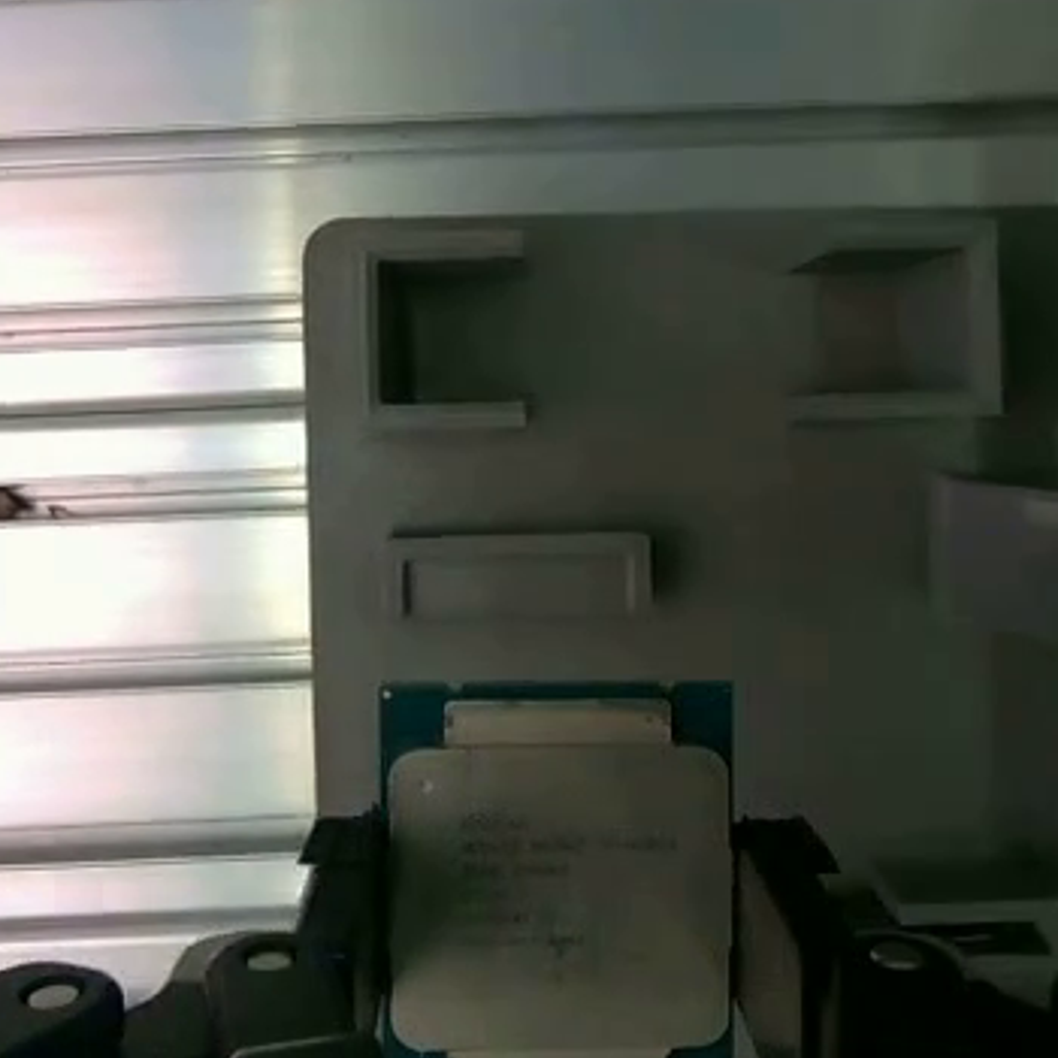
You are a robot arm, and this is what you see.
Please estimate how far the cpu at pixel (548, 893) lies from the low bar at pixel (524, 572).
(A) 25 centimeters (B) 12 centimeters (C) 2 centimeters (D) 5 centimeters
(B)
How wide is the low bar where the fingers would close on it? Roughly is fine.
2 centimeters
Which is at a greater distance from the camera, the low bar or the cpu?
(A) the low bar (B) the cpu
(A)
The low bar — real length?
(A) 10 centimeters (B) 19 centimeters (C) 5 centimeters
(C)
